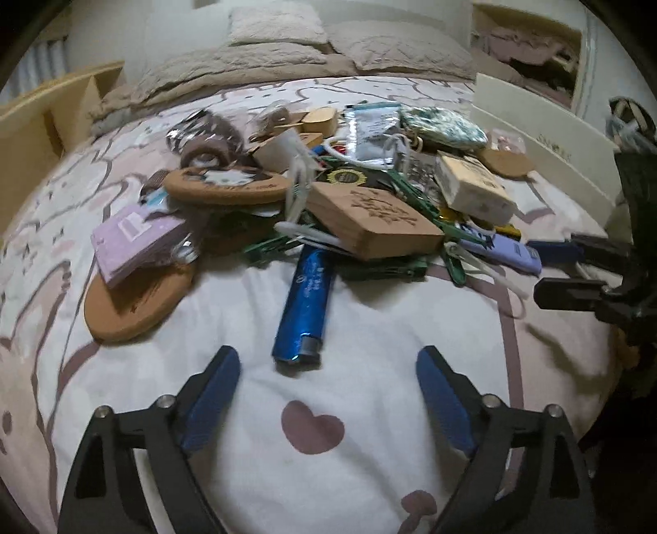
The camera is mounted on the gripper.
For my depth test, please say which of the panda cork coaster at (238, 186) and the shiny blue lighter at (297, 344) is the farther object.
panda cork coaster
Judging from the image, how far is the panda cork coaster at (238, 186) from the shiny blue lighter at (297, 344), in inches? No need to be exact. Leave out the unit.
4
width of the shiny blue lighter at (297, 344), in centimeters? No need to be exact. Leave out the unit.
2
